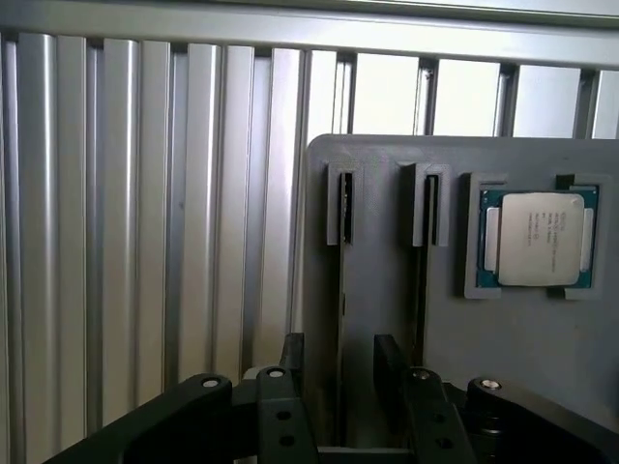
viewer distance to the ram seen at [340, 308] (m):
0.180
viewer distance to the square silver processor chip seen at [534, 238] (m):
0.168
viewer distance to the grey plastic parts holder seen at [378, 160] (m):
0.178
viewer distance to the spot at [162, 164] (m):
0.187
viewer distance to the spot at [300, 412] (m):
0.086
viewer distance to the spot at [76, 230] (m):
0.190
